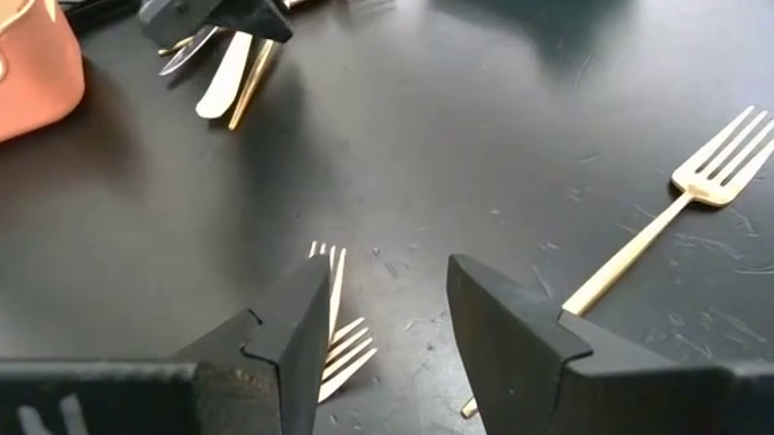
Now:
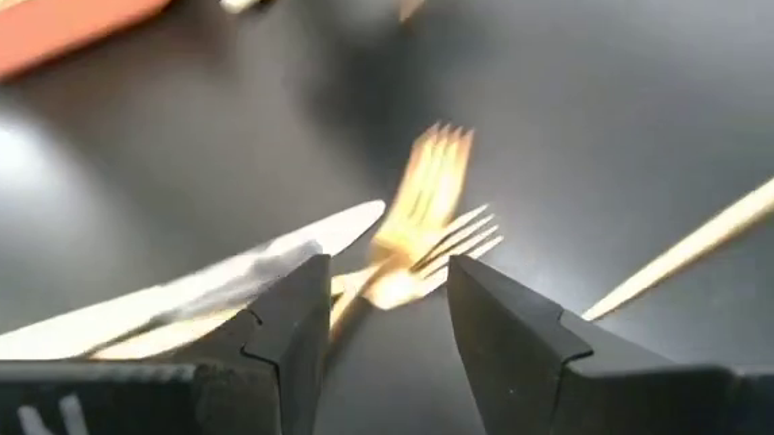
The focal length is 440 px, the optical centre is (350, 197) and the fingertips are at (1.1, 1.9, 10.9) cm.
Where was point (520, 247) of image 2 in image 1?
[404, 349]
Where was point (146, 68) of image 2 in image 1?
[43, 176]
